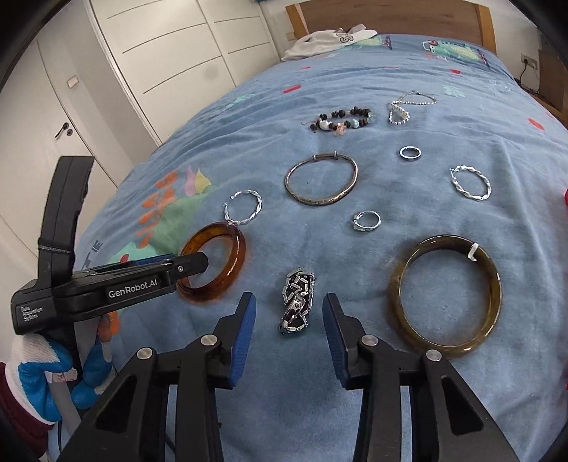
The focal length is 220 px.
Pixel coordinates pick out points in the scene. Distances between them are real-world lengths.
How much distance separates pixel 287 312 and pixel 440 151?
0.646 feet

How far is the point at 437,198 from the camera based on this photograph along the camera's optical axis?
0.135 meters

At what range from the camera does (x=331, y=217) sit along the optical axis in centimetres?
16.3

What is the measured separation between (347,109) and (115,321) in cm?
39.0

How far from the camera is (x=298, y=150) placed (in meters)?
0.228

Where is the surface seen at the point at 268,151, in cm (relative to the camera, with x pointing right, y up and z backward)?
(-2.5, 10.9, -24.6)

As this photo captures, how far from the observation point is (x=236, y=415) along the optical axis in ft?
0.311

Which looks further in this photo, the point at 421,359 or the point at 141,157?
the point at 141,157

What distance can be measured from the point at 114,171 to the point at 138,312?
1.582 m

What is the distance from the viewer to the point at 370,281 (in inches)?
4.84

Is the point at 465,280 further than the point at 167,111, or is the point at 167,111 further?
the point at 167,111

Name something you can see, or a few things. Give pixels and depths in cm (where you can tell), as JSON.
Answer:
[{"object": "bead bracelet", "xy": [343, 119]}, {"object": "dark olive bangle", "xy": [444, 295]}, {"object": "metal watch", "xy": [298, 306], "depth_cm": 12.9}, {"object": "chain", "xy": [405, 108]}, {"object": "thin silver bangle", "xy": [321, 180]}]

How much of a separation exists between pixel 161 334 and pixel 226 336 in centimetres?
11.0

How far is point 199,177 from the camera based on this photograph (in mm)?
269

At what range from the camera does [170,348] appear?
0.137 metres

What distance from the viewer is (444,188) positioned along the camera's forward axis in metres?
0.137

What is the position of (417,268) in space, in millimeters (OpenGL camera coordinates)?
(77, -16, -115)

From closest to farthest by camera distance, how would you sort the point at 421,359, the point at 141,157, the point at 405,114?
the point at 421,359 → the point at 405,114 → the point at 141,157
